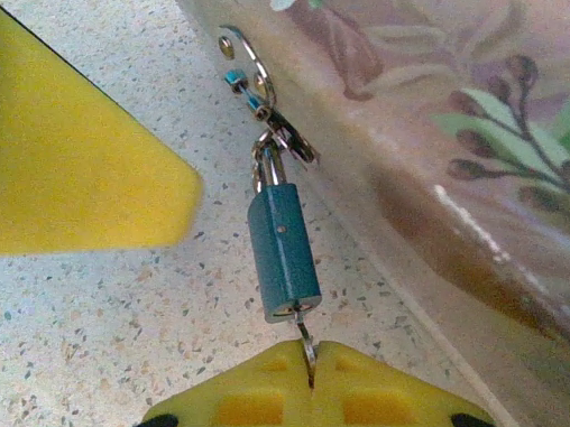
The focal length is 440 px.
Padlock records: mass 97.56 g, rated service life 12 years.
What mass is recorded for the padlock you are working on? 97.56 g
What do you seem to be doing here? I seem to be using a key to unlock the padlock on a latched, floral-patterned object.
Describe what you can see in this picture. Yellow gripper fingers hold a key at the bottom of a teal padlock, which hangs from a metal latch on a floral-patterned object resting on a pale speckled surface.
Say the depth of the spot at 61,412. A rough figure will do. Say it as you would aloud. fifteen centimetres
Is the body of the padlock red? No, it's teal.
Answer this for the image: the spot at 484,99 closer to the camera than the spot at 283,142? yes
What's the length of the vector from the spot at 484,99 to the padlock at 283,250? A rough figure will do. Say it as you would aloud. five centimetres
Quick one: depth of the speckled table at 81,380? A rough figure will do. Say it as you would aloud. fifteen centimetres
